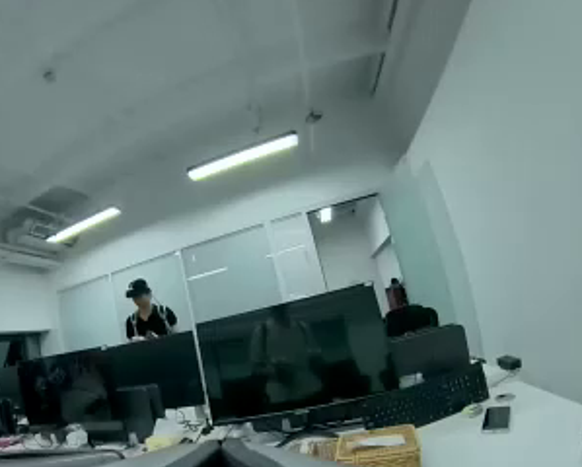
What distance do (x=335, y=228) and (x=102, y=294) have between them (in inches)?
133.27

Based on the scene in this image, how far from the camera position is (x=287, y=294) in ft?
11.311

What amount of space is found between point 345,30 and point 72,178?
11.976 feet

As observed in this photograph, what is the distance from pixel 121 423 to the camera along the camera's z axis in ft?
2.791

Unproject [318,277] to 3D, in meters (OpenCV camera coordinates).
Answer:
(0.330, 0.509, 3.489)

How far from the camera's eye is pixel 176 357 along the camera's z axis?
4.110 feet

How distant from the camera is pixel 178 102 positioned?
2950mm

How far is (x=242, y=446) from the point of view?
0.086m

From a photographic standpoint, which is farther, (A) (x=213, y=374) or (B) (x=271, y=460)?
(A) (x=213, y=374)

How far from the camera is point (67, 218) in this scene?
11.920 ft

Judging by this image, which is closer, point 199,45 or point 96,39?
point 96,39

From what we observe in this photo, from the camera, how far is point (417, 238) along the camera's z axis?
10.065ft

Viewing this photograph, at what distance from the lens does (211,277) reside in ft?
11.674

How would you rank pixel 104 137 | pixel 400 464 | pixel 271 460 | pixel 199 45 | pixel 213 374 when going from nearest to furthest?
pixel 271 460 < pixel 400 464 < pixel 213 374 < pixel 199 45 < pixel 104 137

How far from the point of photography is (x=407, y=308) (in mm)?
2086

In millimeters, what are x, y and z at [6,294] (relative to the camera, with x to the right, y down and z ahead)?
(-4027, 711, 2930)

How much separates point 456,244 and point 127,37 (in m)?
3.316

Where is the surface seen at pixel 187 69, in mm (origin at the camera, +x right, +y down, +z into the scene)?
(-932, -1651, 2666)

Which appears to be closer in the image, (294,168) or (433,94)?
(433,94)

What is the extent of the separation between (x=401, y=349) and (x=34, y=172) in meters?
4.088

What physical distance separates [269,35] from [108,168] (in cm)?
249.1

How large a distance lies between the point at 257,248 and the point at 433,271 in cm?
197.3

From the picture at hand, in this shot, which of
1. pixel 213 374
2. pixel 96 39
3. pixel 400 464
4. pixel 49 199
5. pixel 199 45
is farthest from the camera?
pixel 49 199
